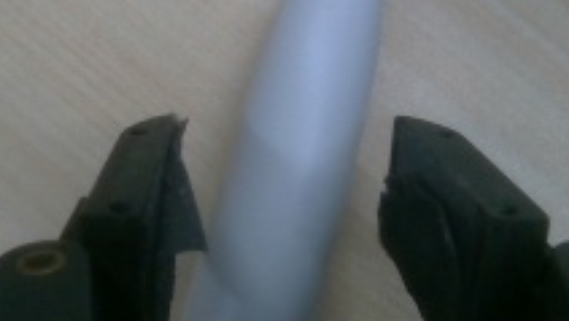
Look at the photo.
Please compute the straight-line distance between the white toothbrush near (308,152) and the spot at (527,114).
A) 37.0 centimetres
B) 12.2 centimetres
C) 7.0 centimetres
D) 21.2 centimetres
C

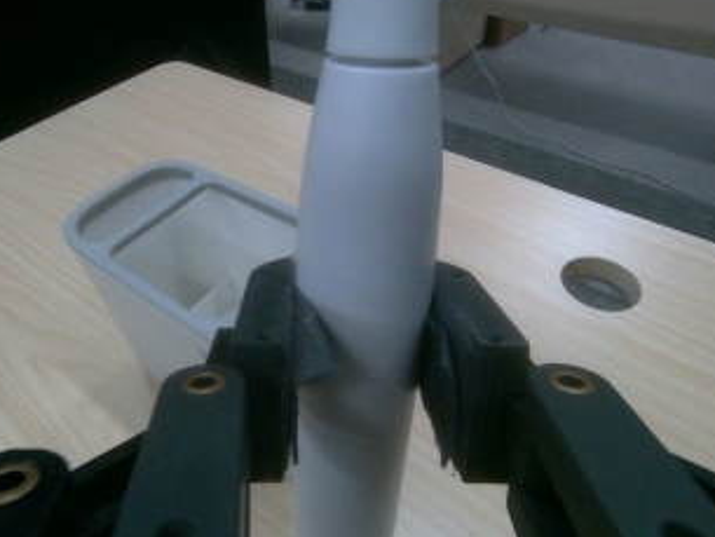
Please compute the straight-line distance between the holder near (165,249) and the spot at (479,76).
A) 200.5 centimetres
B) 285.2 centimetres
A

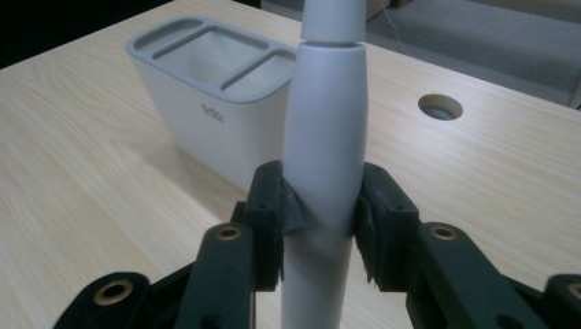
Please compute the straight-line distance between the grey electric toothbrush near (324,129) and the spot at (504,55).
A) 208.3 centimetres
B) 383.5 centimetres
A

